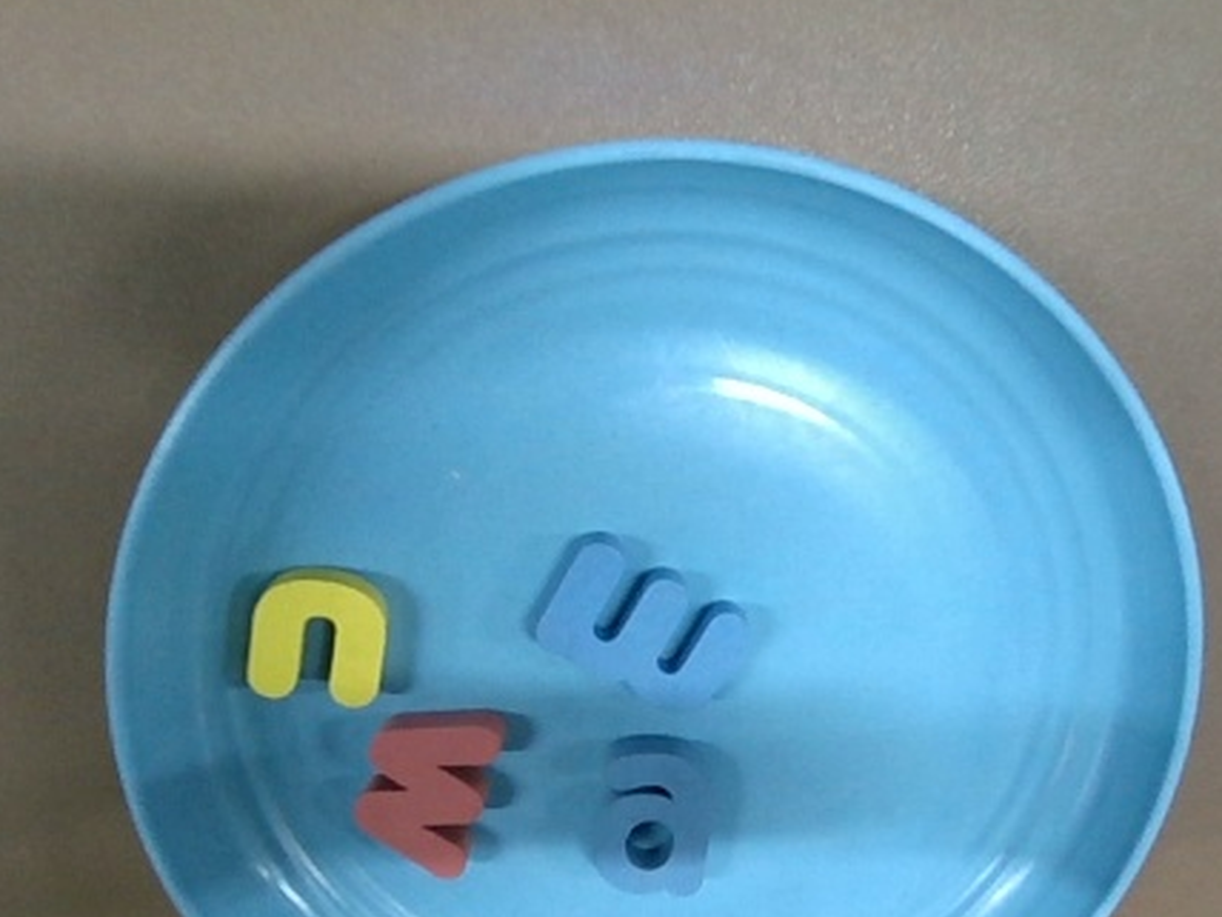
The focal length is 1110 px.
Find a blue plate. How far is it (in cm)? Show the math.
Location: (746, 372)
Edge pixels: (109, 645), (1200, 645)
Size in the image = 1200 - 109 = 1091 px
Actual size ~ 19.3 cm
Distance from the camera = focal length * actual size / size in the image = 1110 * 19.3 / 1091 = 19.6 cm
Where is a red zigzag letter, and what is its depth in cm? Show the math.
Location: (423, 801)
Edge pixels: (374, 766), (483, 799)
Size in the image = sqrt((483 - 374)**2 + (799 - 766)**2) = 114 px
Actual size ~ 2.2 cm
Distance from the camera = focal length * actual size / size in the image = 1110 * 2.2 / 114 = 21.4 cm
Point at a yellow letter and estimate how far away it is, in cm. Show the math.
Location: (335, 595)
Edge pixels: (253, 629), (384, 642)
Size in the image = sqrt((384 - 253)**2 + (642 - 629)**2) = 132 px
Actual size ~ 2.3 cm
Distance from the camera = focal length * actual size / size in the image = 1110 * 2.3 / 132 = 19.3 cm
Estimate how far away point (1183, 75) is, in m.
0.200
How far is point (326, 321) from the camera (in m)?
0.177
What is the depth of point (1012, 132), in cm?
20.0
